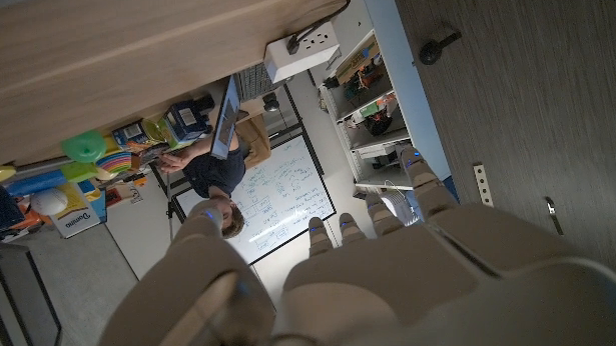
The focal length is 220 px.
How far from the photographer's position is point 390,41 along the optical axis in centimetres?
123.6

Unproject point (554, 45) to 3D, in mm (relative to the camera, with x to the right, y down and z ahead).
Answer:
(817, -387, 750)

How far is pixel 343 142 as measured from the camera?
228.2 cm

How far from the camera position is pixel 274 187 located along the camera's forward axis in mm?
2019

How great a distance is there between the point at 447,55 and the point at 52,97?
1.236 m

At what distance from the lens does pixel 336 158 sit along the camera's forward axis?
2.484 metres

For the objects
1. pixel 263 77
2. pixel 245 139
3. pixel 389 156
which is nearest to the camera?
pixel 263 77

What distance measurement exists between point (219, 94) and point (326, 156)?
6.000 ft

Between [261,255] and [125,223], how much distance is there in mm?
1197

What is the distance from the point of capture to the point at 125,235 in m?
1.913

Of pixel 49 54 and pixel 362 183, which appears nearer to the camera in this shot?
pixel 49 54

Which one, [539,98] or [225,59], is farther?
[539,98]

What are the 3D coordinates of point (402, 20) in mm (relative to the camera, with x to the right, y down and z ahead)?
(445, -660, 1078)

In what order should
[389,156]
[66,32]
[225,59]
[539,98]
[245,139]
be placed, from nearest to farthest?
[66,32]
[225,59]
[539,98]
[245,139]
[389,156]

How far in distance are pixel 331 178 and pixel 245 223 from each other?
1023mm

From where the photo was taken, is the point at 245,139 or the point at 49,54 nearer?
the point at 49,54

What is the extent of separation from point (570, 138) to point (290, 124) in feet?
6.077

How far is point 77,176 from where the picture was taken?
0.615m

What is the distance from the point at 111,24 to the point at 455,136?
4.231ft

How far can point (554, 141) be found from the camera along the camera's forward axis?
0.847m

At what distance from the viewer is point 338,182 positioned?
2499mm

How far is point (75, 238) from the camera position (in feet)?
5.038

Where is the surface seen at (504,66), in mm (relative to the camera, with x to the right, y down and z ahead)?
(754, -374, 866)
